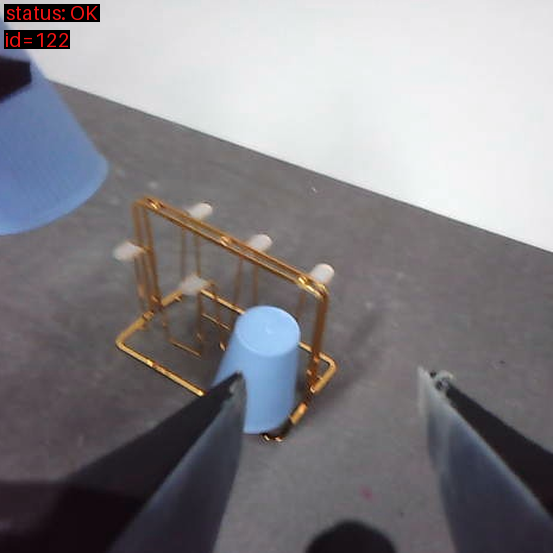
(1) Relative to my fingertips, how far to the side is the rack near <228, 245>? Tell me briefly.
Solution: 110mm left, more or less.
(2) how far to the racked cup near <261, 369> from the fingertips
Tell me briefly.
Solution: The fingertips are 341mm from the racked cup near <261, 369>.
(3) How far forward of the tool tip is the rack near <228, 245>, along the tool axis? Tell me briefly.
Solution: I'd say 380mm.
